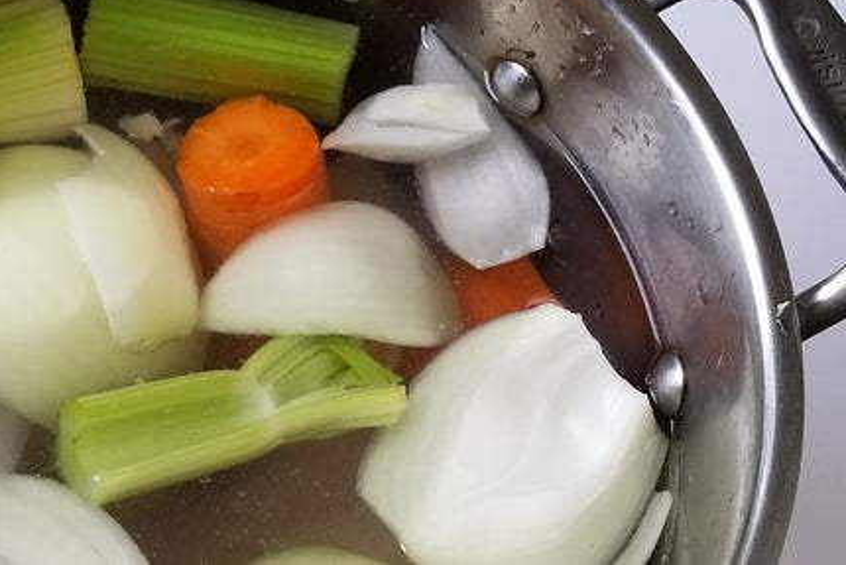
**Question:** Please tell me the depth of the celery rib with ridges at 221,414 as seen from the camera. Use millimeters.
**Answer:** around 541 mm

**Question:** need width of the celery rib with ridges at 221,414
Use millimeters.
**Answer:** around 21 mm

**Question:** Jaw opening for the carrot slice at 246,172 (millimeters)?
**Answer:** around 30 mm

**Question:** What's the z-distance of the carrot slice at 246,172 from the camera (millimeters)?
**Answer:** around 570 mm

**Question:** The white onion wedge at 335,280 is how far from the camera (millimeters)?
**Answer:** around 560 mm

